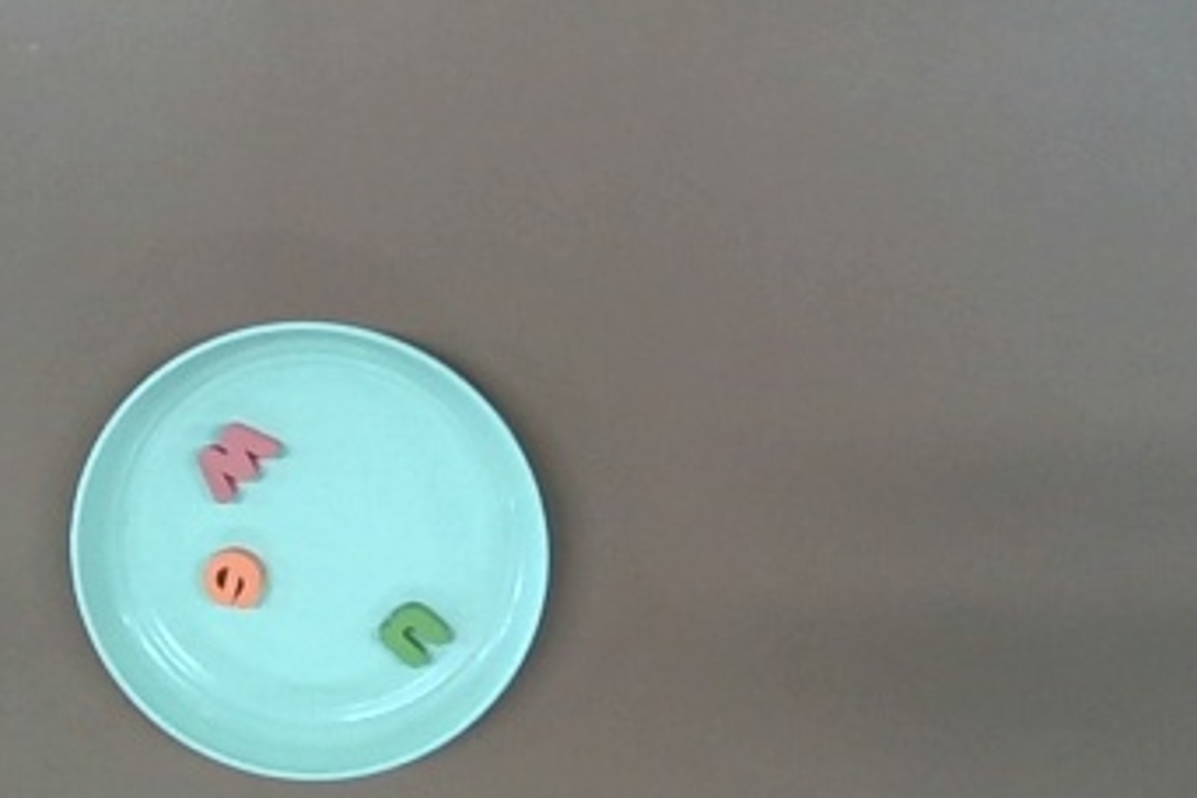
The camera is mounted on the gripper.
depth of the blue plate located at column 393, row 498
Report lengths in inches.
22.8
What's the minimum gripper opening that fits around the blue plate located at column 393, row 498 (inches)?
7.8
